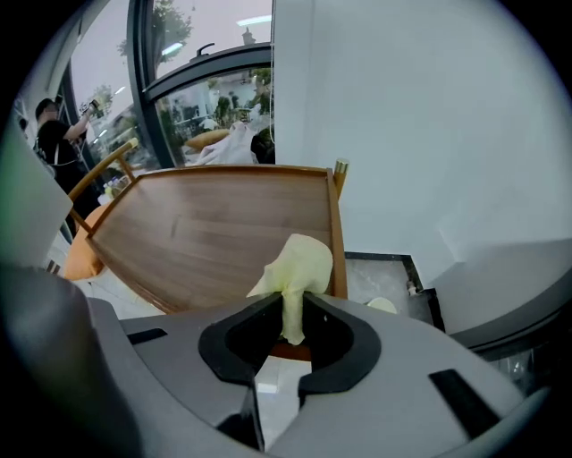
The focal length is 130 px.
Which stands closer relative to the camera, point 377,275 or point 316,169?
point 316,169

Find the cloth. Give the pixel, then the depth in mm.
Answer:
(299, 261), 114 mm

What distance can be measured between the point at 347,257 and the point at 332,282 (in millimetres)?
803

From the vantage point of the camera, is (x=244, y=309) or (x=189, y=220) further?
(x=189, y=220)

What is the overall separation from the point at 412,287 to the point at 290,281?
1.03m

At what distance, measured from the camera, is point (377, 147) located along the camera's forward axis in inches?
14.39

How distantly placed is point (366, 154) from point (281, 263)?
47.3 centimetres

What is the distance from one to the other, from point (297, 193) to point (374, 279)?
33.41 inches

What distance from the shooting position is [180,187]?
26.0cm

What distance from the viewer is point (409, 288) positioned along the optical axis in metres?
0.69

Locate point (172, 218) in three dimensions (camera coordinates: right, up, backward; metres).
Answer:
(-0.217, 0.017, -0.199)

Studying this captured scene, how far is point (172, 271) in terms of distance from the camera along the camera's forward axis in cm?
13.9

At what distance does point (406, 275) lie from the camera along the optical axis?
76.4 cm

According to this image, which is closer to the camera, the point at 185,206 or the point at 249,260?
the point at 249,260

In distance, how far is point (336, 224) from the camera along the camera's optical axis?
16.4 centimetres

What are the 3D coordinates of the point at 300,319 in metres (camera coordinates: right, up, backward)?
(0.007, -0.076, -0.100)

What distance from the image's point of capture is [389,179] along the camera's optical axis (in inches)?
17.29

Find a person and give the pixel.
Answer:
(54, 134)

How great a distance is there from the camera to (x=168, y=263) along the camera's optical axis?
0.477ft
